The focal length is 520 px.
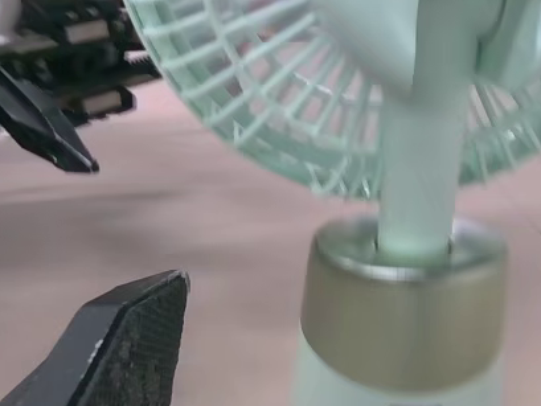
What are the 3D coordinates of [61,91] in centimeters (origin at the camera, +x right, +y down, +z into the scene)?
(-10.1, -5.4, 26.6)

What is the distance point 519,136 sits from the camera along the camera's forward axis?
13.5 centimetres

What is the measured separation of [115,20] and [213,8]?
162 millimetres

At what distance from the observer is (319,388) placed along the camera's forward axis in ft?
0.50

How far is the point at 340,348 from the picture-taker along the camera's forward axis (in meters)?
0.14

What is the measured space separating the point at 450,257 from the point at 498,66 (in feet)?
0.18

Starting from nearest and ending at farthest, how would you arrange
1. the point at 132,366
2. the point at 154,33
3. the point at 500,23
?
the point at 132,366
the point at 500,23
the point at 154,33

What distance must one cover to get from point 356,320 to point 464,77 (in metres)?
0.07

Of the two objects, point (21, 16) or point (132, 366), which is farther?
point (21, 16)

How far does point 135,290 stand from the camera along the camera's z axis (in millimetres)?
83

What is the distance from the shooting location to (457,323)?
0.432 feet

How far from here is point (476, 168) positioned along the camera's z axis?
0.468 feet

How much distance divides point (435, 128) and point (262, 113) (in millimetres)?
44

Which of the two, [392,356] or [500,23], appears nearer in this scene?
[500,23]

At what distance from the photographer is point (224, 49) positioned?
4.87 inches

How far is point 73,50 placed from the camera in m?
0.26

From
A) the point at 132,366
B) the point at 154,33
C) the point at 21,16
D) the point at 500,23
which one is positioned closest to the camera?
the point at 132,366

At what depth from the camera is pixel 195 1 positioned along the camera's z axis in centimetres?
11.8

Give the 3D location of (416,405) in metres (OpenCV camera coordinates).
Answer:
(0.040, 0.056, 0.137)

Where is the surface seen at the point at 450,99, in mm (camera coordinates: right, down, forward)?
(39, -22, 109)

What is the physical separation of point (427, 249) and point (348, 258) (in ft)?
0.07

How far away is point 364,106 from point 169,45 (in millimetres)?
48
